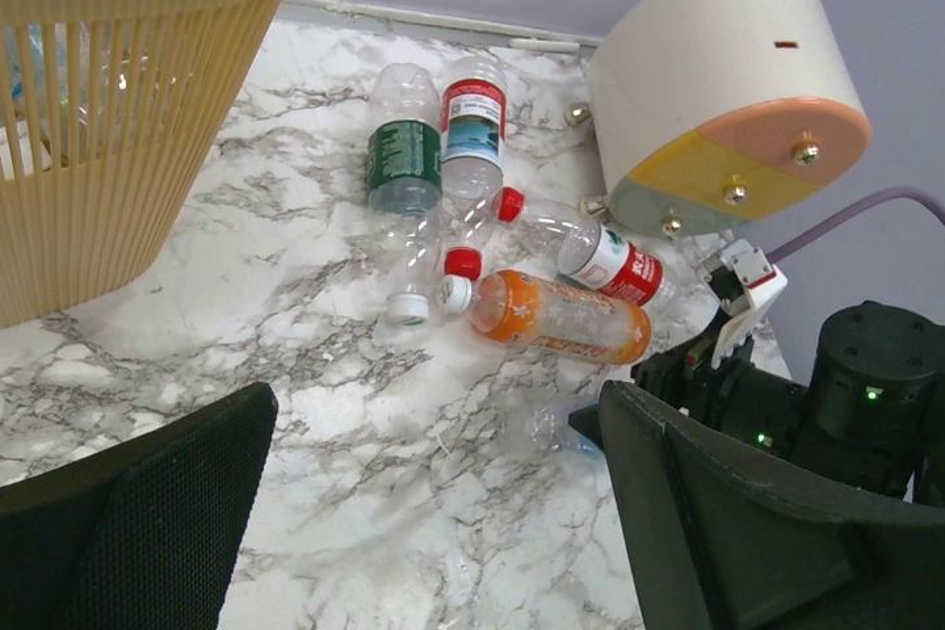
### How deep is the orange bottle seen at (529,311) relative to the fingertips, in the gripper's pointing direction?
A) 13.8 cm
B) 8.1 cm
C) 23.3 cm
C

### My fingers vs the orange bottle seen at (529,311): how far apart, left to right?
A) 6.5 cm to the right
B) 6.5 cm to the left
A

